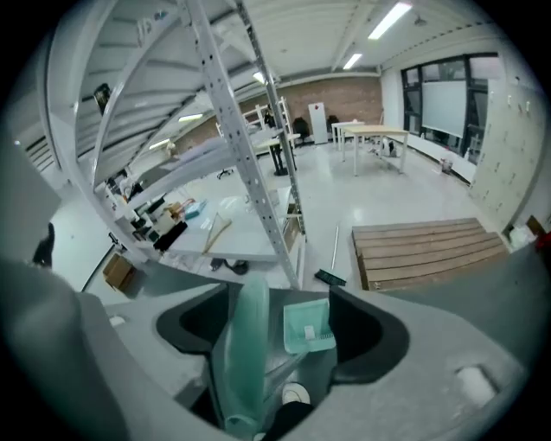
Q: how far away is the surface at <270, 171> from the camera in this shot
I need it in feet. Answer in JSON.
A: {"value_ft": 10.9}
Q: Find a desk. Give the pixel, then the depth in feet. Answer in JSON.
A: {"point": [372, 131], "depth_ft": 4.9}
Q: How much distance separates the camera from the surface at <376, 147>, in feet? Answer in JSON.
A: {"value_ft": 9.3}
